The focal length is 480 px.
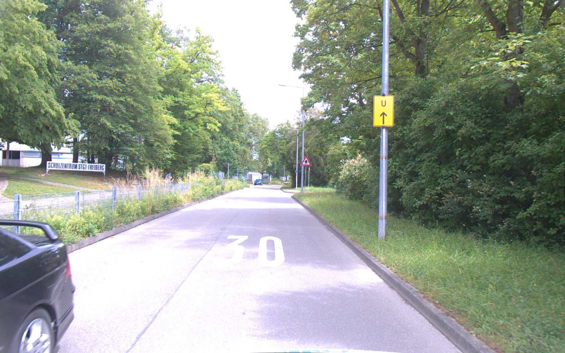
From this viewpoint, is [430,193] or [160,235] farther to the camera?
[160,235]

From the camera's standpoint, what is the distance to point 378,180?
1641 centimetres

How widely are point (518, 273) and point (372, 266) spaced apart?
253 centimetres

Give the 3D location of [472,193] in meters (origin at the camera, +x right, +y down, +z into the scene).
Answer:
(3.78, 0.38, 9.67)

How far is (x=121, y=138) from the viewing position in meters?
36.0

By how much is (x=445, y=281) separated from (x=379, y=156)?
9.04 metres

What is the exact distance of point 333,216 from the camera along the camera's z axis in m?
14.5

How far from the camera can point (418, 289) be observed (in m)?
5.99

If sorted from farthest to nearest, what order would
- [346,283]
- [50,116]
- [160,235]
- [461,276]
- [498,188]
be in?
[50,116]
[160,235]
[498,188]
[346,283]
[461,276]

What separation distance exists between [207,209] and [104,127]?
61.5 ft

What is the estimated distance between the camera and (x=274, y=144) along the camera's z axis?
259 ft

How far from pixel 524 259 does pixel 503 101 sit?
15.4ft

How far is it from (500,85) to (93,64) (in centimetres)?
3420

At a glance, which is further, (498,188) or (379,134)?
(379,134)

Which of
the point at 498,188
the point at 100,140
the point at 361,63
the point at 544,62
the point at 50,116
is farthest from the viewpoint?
the point at 100,140

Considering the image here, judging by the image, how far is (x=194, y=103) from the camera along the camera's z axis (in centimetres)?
4984

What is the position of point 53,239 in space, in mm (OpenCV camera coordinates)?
(-1830, 492, 3727)

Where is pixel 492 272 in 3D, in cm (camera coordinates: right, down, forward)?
(259, 118, 599)

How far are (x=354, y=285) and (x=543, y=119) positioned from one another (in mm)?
4855

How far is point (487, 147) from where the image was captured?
9.06m

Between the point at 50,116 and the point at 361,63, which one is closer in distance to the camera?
the point at 361,63

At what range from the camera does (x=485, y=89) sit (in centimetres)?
931

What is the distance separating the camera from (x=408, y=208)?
14041 millimetres
